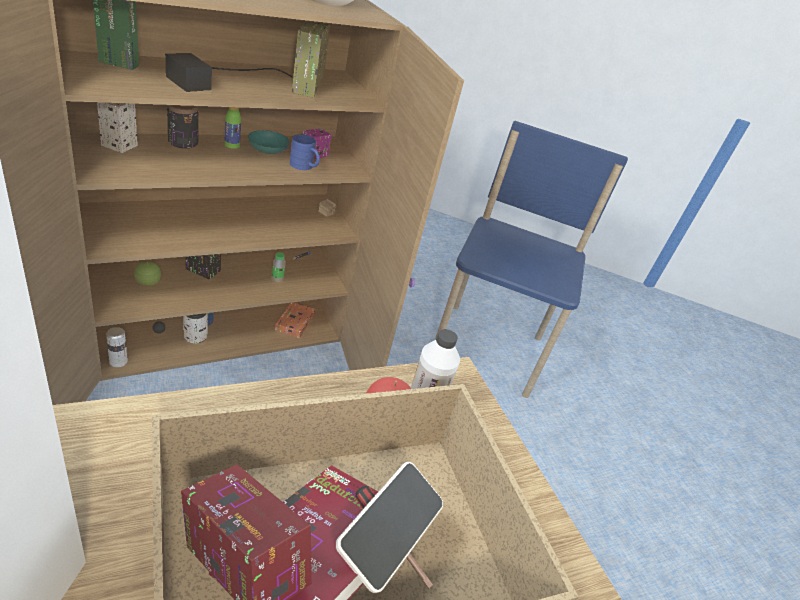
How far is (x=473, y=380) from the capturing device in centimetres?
99.9

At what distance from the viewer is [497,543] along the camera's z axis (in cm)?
72.6

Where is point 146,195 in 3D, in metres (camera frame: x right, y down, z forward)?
(-0.810, -0.334, 1.858)

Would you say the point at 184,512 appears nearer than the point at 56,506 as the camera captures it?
No

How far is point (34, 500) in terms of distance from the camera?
499 mm

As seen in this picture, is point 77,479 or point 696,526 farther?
point 696,526

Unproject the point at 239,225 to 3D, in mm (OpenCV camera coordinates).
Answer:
(-516, -239, 1869)

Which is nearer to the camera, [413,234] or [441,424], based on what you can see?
[441,424]

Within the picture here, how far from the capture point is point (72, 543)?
59.2 cm

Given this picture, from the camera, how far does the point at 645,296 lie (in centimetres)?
300.1

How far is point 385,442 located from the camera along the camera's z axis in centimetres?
82.6

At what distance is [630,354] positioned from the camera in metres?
2.57

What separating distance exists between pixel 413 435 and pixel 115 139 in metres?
1.27

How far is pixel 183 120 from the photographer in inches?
65.35

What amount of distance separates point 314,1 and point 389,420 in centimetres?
125.1

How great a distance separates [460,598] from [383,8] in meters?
2.74

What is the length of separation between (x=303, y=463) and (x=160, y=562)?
0.891ft
